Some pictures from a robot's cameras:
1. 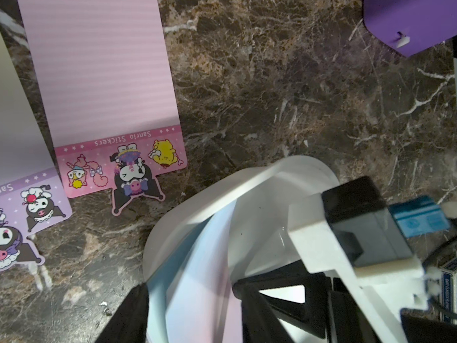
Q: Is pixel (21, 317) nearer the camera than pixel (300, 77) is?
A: yes
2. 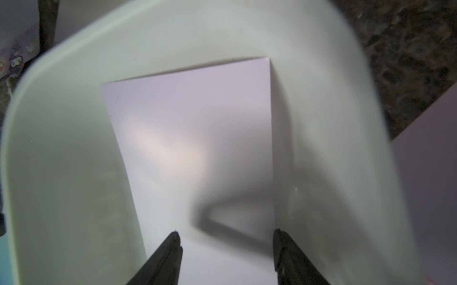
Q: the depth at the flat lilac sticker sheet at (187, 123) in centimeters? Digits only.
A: 9.4
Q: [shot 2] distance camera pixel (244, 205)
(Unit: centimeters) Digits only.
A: 10.5
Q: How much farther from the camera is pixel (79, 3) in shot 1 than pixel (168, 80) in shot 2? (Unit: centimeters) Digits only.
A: 5.0
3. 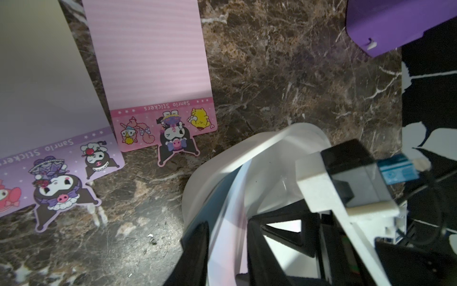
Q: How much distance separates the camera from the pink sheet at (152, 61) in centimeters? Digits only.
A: 14.6
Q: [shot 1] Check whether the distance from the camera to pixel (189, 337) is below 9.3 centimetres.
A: no
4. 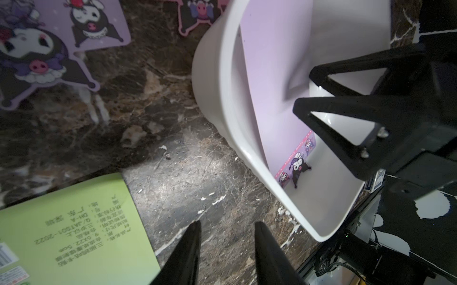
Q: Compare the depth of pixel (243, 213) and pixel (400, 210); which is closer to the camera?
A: pixel (243, 213)
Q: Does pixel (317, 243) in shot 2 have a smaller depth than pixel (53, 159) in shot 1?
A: yes
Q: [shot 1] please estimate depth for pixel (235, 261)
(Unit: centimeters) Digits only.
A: 21.3
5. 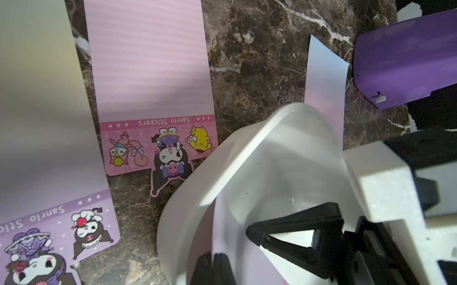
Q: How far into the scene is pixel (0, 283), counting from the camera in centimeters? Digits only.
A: 10.2
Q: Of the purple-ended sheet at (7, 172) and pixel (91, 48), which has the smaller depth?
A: purple-ended sheet at (7, 172)
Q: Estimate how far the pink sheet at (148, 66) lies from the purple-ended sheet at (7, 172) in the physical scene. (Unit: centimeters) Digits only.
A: 10.7
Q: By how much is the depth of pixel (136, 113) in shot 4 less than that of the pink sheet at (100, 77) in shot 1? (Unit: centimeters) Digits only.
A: 3.9
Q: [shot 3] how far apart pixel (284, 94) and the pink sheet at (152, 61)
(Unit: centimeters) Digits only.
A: 16.5
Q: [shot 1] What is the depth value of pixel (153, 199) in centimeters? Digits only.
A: 17.5
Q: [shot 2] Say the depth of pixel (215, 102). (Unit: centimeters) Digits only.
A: 8.7
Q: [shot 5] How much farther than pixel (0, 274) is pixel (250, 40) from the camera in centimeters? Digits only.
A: 12.5
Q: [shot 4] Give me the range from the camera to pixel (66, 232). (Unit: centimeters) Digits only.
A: 10.4
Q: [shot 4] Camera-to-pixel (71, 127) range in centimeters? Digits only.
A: 9.4
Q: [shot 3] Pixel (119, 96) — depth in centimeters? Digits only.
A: 13.6
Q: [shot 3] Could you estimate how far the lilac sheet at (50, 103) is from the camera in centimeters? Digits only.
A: 11.7
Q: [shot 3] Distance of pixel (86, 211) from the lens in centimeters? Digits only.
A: 13.1
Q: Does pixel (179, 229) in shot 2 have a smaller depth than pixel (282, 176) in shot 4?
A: yes
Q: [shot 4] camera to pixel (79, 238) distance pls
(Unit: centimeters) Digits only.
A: 10.9
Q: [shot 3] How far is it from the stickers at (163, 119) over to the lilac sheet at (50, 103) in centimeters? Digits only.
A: 7.9
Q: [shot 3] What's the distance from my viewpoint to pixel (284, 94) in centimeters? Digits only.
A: 22.0
